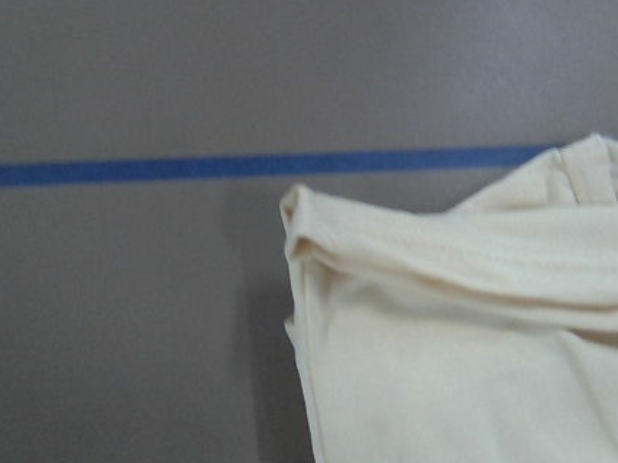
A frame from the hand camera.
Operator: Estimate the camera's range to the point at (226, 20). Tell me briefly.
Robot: Estimated at 11.8 inches.
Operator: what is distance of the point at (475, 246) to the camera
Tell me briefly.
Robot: Roughly 9.9 inches.
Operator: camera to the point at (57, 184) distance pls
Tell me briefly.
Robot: Roughly 10.8 inches.
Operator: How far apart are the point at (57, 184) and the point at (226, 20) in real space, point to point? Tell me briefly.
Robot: Approximately 4.0 inches.
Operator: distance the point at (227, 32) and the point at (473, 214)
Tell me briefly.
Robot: Just about 5.2 inches.
